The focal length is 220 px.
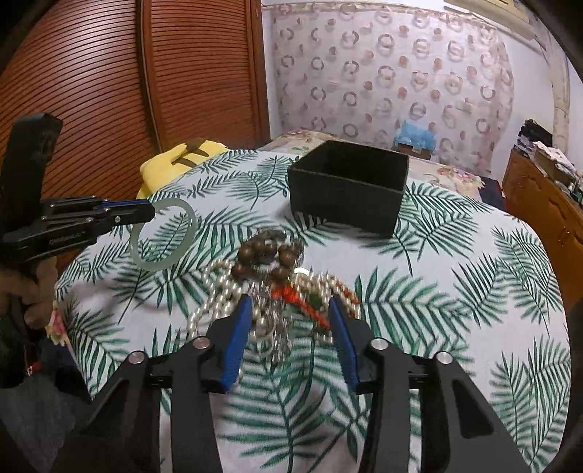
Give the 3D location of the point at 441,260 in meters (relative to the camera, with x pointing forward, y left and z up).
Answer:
(0.197, -0.158, -0.016)

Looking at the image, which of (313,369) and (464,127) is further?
(464,127)

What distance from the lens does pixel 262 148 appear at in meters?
1.221

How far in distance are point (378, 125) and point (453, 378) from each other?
7.164 feet

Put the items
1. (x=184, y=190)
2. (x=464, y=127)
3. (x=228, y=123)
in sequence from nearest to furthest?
(x=184, y=190) → (x=228, y=123) → (x=464, y=127)

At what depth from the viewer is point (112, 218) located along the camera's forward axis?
0.138m

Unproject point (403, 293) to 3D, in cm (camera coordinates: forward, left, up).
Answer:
(17.5, -9.8, -4.2)

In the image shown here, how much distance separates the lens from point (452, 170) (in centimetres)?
103.2

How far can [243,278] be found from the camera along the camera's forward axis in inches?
7.12

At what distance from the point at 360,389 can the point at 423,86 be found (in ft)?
7.178

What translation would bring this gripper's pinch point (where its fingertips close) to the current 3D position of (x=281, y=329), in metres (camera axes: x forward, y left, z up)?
(0.018, 0.008, -0.021)

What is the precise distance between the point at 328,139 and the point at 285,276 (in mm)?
1407

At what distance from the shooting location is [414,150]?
1534 millimetres

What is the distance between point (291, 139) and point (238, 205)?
1.185 meters

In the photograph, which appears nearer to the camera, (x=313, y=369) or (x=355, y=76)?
(x=313, y=369)

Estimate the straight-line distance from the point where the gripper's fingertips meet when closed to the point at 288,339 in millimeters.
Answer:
34

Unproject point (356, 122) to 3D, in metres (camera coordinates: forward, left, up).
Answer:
(1.820, -0.624, 1.159)

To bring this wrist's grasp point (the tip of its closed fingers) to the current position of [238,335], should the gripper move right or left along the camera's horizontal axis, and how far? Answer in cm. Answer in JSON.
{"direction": "left", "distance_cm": 2.2}

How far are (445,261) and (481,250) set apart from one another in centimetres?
6.8

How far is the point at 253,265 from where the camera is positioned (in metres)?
0.193

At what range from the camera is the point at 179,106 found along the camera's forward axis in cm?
75.6

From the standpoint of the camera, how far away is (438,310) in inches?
6.17

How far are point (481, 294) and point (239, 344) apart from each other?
224 mm

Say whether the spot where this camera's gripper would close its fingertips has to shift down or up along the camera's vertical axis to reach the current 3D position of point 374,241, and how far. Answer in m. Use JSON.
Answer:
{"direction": "up", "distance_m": 0.040}

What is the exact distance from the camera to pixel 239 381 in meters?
0.132

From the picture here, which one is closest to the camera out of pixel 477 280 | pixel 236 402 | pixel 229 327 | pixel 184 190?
pixel 229 327

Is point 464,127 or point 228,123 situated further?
point 464,127
